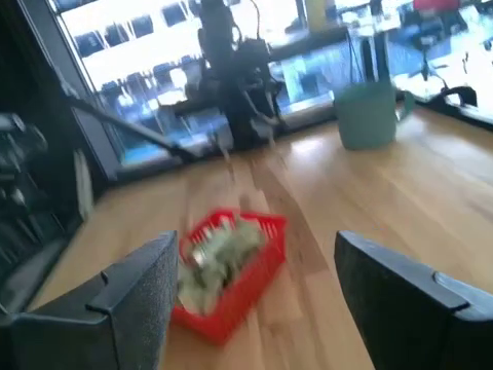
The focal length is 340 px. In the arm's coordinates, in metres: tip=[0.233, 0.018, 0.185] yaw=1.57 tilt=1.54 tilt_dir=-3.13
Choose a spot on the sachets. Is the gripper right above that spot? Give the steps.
Sachets: at (215, 258)
Where the gripper would land: below the picture
Offset right in the picture ≈ -0.070 m
Offset up in the picture ≈ 0.203 m
Picture right, in the arm's axes = (cos(yaw), sin(yaw)) = (cos(1.57), sin(1.57)) = (0.001, 1.000)
Picture up, in the arm's axes = (-sin(yaw), cos(yaw)) = (-1.000, 0.001)
Move = offset right × picture right + offset up × picture up = -0.070 × (0.001, 1.000) + 0.203 × (-1.000, 0.001) = (-0.203, -0.070) m
New position = tip + move = (0.233, 0.018) + (-0.203, -0.070) = (0.030, -0.052) m
Distance to move = √((-0.203)² + (-0.070)²) = 0.215 m
Lined up (within 0.02 m)? 0.215 ≥ 0.02, so no
